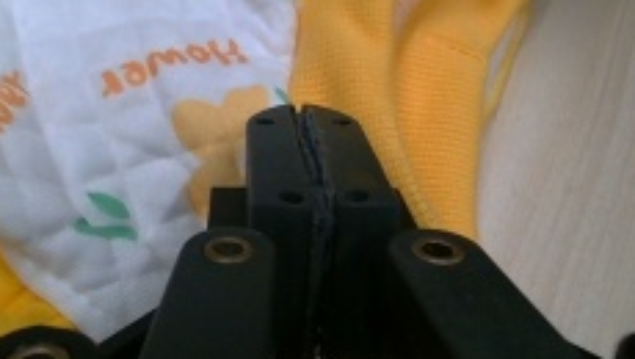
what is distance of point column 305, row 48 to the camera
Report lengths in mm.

108 mm

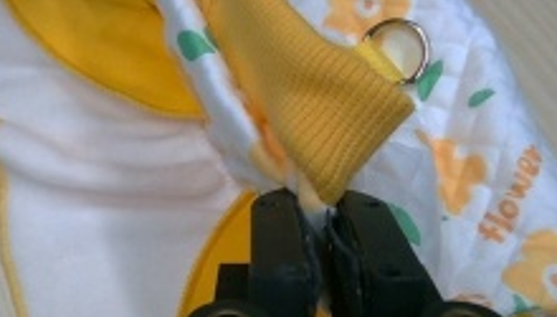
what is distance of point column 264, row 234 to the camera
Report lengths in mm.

85 mm

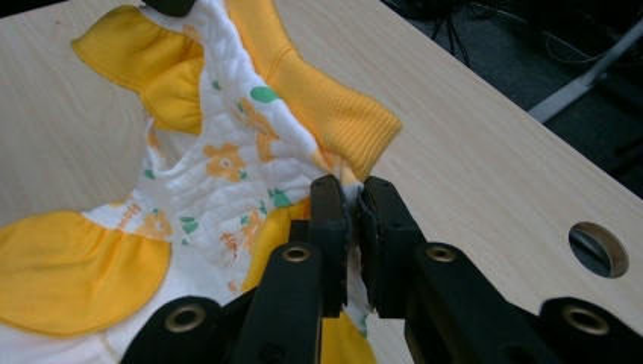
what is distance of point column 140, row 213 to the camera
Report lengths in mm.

256 mm

